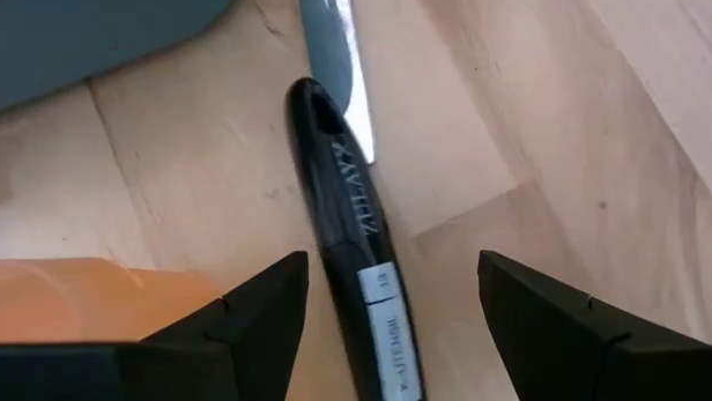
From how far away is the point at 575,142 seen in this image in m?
0.12

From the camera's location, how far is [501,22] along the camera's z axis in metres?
0.13

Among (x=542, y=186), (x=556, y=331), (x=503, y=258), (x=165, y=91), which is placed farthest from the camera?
(x=165, y=91)

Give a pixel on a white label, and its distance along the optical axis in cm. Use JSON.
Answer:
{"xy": [390, 333], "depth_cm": 10.4}

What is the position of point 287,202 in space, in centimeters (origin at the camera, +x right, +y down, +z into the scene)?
(-2.4, 0.1, 13.3)

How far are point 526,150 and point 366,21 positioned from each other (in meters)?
0.07

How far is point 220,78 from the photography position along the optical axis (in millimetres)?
141

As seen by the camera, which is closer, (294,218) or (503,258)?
(503,258)

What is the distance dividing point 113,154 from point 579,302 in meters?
0.16

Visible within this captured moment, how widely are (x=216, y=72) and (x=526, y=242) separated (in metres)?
0.13

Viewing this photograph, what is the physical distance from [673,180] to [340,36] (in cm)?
12.0

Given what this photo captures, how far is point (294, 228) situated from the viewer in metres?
0.13

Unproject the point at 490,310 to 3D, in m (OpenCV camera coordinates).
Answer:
(0.035, 0.029, 0.097)

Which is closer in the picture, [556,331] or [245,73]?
[556,331]

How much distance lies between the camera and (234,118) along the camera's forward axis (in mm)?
139

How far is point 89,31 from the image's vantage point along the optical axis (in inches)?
5.60

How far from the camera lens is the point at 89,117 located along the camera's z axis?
0.15m

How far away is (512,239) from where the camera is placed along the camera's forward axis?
0.12 metres
